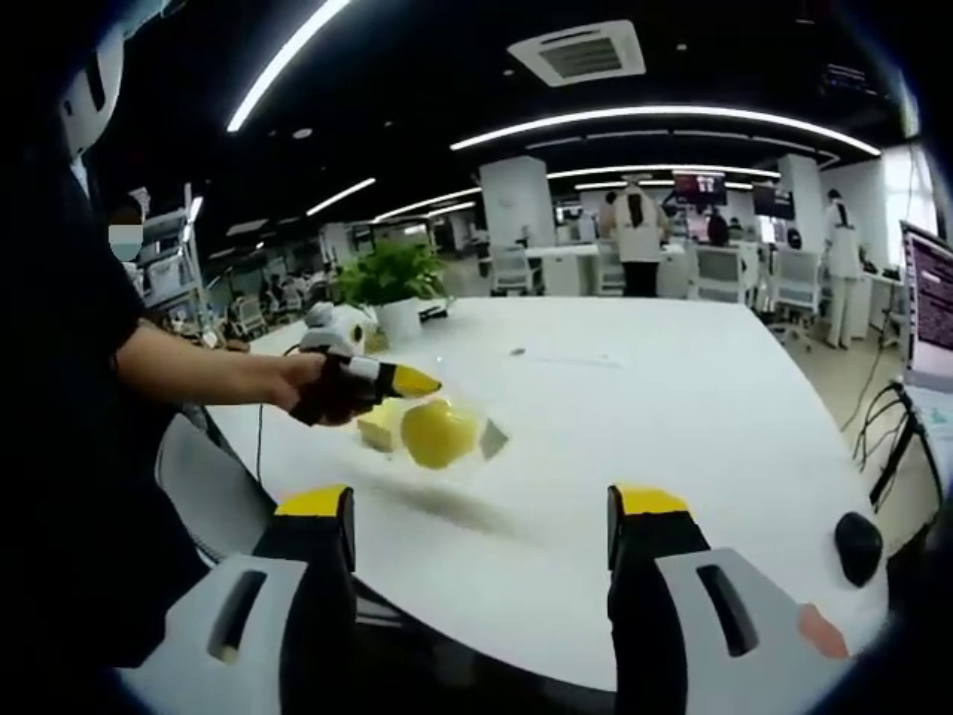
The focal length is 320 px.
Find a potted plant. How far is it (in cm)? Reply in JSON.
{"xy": [389, 279], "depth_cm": 89.0}
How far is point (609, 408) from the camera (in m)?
0.470
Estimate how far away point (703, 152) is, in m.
4.094
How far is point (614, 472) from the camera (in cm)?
34.0
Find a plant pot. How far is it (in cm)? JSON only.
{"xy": [398, 319], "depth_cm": 95.8}
